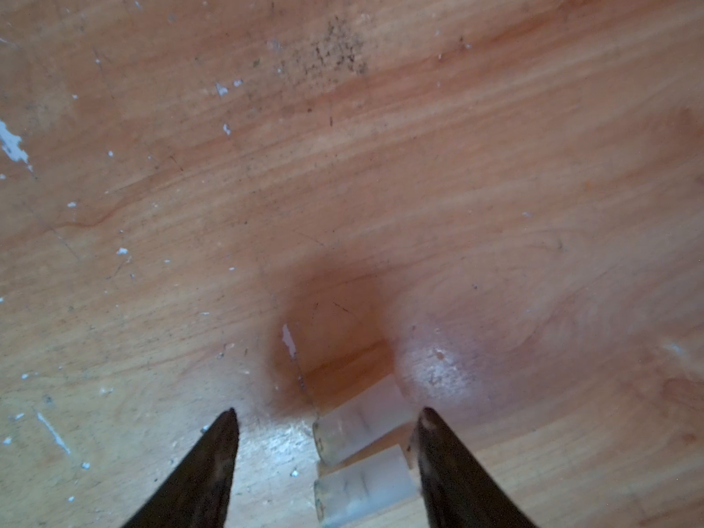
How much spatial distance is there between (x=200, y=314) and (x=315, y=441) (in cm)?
6.4

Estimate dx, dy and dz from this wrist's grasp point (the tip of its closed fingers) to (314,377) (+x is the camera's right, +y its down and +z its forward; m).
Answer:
(-0.006, -0.006, 0.022)

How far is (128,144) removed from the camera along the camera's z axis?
0.359 feet

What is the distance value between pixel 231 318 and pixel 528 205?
122 mm

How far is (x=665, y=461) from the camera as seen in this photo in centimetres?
12.4

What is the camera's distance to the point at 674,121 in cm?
11.8

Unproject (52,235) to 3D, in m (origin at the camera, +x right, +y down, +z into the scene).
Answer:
(-0.122, -0.011, 0.110)

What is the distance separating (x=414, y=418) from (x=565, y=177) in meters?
0.103

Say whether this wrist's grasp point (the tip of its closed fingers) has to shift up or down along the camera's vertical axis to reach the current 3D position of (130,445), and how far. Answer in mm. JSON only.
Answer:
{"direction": "down", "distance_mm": 21}

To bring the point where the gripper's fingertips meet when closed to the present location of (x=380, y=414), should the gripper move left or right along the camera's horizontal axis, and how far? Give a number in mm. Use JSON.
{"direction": "right", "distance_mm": 19}

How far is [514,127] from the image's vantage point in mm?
116

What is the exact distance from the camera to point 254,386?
0.116m

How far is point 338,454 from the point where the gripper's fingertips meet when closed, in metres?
0.025

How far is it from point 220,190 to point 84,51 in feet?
0.247

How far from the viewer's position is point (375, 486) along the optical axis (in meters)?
0.110

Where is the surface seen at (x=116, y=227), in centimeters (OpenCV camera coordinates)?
(-9.5, -1.4, 11.1)

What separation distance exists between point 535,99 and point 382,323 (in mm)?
98

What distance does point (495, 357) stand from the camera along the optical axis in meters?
0.119

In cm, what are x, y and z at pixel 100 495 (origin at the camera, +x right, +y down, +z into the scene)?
(-10.4, 8.9, 11.6)

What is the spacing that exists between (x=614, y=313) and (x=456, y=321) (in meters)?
0.059

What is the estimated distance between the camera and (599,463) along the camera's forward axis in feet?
0.404

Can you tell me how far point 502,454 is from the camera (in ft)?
0.398
